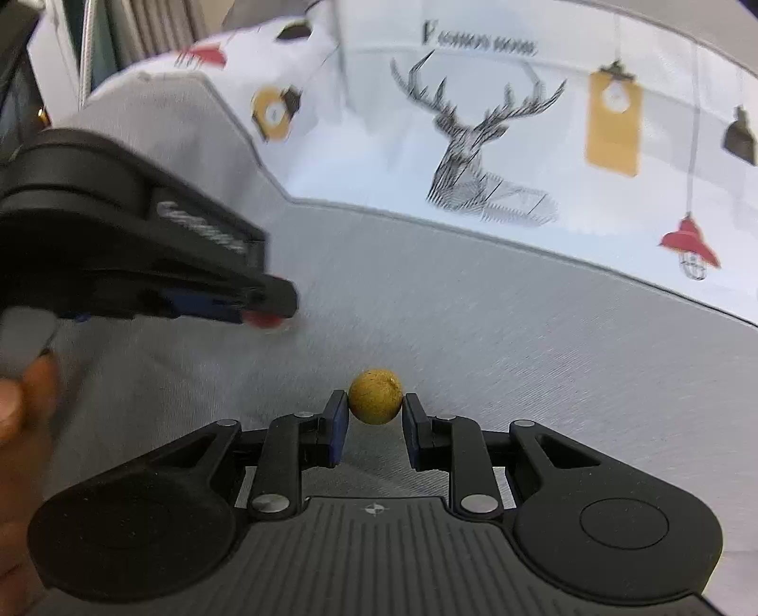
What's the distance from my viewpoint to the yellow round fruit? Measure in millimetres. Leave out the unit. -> 135
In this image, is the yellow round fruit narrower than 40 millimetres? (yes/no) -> yes
